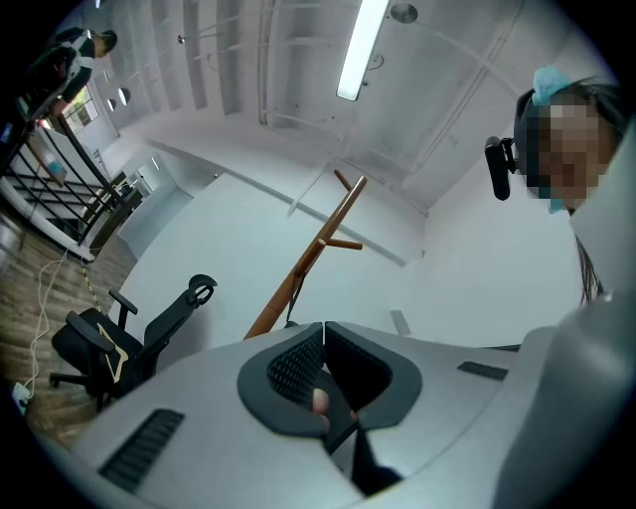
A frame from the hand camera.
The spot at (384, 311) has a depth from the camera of 3.8 feet.
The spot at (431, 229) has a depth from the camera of 4.8 feet.
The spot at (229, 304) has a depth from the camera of 3.1 feet.
